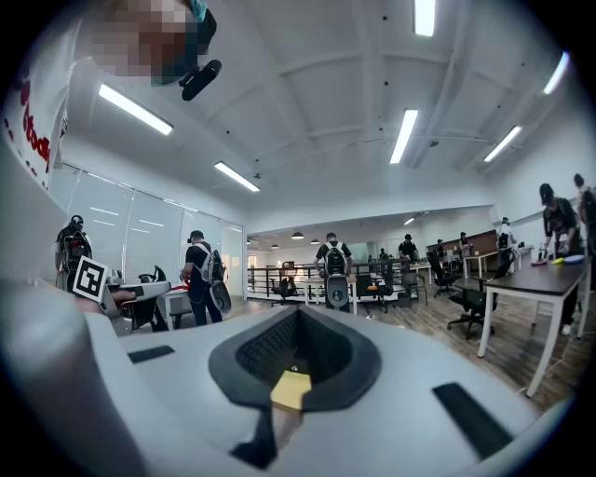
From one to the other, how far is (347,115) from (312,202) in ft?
7.374

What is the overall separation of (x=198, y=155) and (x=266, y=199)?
230.9 centimetres

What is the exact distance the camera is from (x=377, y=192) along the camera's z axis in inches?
127.21

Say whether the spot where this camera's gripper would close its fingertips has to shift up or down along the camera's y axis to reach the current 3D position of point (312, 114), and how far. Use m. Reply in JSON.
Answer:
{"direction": "up", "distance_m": 2.343}

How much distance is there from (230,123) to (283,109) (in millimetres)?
1036

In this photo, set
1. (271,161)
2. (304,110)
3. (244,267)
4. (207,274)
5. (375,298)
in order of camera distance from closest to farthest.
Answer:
(207,274), (304,110), (375,298), (271,161), (244,267)

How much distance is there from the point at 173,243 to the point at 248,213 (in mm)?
2507

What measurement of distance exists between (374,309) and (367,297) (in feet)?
2.023

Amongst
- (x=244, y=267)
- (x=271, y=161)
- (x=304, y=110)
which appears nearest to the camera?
(x=304, y=110)

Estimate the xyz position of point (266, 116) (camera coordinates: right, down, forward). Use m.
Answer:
(-0.584, -2.217, 2.095)

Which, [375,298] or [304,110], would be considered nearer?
[304,110]

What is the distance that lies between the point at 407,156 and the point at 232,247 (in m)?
5.309

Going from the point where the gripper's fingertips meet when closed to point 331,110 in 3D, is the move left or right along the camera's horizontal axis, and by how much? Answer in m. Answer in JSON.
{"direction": "right", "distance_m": 0.619}

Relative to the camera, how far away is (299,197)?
3975 millimetres

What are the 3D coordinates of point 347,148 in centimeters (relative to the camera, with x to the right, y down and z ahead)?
(116.5, -209.2, 290.5)

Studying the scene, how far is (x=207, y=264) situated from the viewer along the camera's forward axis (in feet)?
5.293

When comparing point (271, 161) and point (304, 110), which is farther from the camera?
point (271, 161)

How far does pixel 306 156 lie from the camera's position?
7.541ft

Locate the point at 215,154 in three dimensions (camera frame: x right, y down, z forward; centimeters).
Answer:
(-189.3, -189.4, 266.6)

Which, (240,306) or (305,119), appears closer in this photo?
(305,119)

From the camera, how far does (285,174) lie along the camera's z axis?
3907 mm

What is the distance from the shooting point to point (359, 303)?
2965mm

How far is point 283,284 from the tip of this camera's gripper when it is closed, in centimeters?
318.3

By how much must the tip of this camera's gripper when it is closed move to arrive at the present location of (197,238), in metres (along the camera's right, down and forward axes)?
(-1.544, -0.023, 1.793)

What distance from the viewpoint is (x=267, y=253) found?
610.0 centimetres

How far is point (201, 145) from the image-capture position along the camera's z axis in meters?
2.332

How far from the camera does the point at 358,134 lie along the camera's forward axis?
2.470 metres
